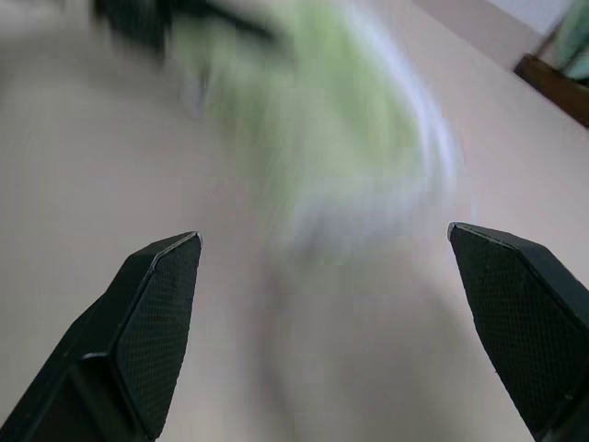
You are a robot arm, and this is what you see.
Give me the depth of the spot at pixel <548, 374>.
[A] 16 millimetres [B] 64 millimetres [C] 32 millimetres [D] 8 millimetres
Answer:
[B] 64 millimetres
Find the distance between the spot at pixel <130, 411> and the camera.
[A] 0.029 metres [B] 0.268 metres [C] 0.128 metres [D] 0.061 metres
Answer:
[D] 0.061 metres
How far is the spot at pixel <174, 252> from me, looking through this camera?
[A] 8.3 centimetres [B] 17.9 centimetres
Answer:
[A] 8.3 centimetres
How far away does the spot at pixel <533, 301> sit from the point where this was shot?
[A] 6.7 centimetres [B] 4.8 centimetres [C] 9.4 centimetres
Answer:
[A] 6.7 centimetres
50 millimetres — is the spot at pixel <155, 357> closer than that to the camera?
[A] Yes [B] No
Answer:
[B] No
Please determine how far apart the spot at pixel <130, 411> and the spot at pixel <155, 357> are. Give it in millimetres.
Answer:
10 millimetres
